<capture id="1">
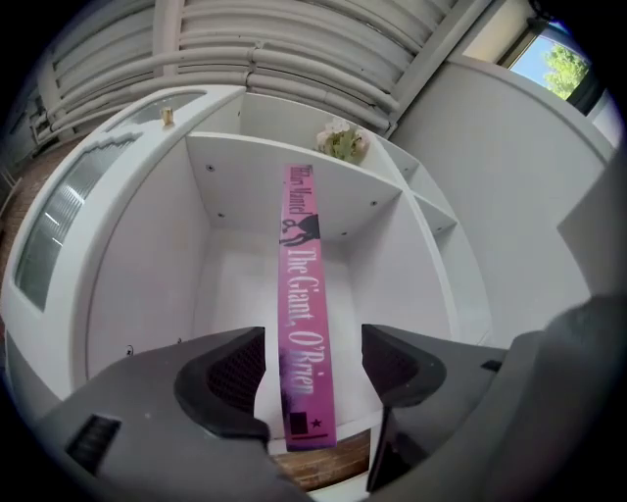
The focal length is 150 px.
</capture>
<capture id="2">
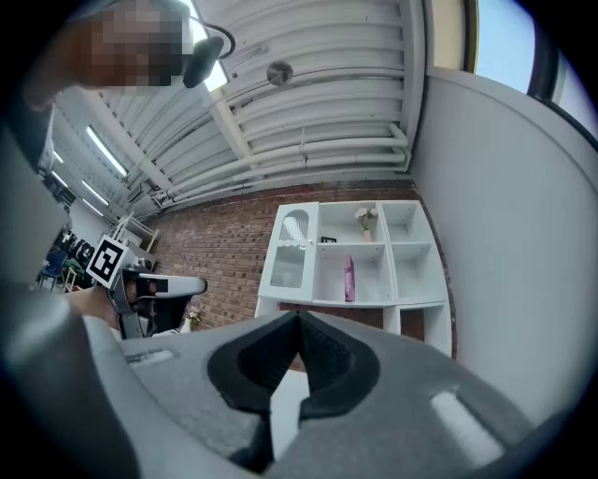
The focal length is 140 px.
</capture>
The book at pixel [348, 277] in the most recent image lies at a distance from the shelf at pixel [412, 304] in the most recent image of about 37.2 centimetres.
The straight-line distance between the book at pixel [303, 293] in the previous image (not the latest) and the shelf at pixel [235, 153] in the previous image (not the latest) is 25.1 centimetres.
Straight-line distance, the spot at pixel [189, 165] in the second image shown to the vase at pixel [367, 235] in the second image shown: 292.1 centimetres.
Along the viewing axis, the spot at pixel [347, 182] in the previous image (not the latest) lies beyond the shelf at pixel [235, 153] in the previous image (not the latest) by 7.0 centimetres.
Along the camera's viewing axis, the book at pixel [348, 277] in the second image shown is 70.7 centimetres out.
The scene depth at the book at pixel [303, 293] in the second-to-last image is 8.3 centimetres.
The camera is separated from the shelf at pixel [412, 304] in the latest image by 56.6 centimetres.
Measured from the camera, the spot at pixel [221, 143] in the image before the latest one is 18.1 centimetres away.
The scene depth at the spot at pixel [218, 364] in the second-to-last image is 4.2 centimetres.
